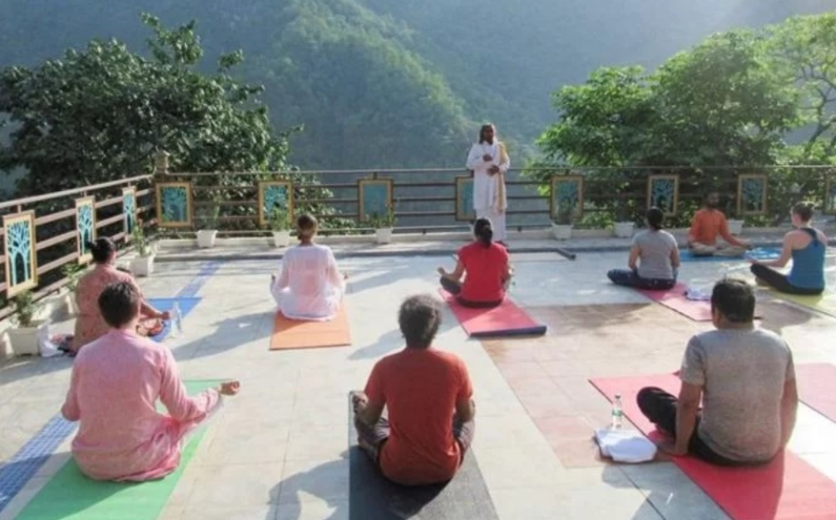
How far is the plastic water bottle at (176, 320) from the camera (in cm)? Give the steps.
Edges: (173, 302), (181, 335)
True size ≈ 25.7 cm
Size in the image = sqrt((181 - 173)^2 + (335 - 302)^2) = 34 px
Focal length ≈ 760 px
Depth = focal length * true size / size in the image = 760 * 25.7 / 34 = 574.5 cm
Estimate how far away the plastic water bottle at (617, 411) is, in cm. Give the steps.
Edges: (618, 394), (616, 429)
True size ≈ 17.2 cm
Size in the image = sqrt((618 - 616)^2 + (429 - 394)^2) = 35 px
Depth = focal length * true size / size in the image = 760 * 17.2 / 35 = 373.5 cm
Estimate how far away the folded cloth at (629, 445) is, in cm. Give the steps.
Edges: (596, 443), (657, 448)
True size ≈ 27.4 cm
Size in the image = sqrt((657 - 596)^2 + (448 - 443)^2) = 61 px
Depth = focal length * true size / size in the image = 760 * 27.4 / 61 = 341.4 cm
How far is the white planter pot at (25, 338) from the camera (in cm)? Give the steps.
Edges: (7, 333), (49, 333)
True size ≈ 28.9 cm
Size in the image = 49 - 7 = 42 px
Depth = focal length * true size / size in the image = 760 * 28.9 / 42 = 523.0 cm
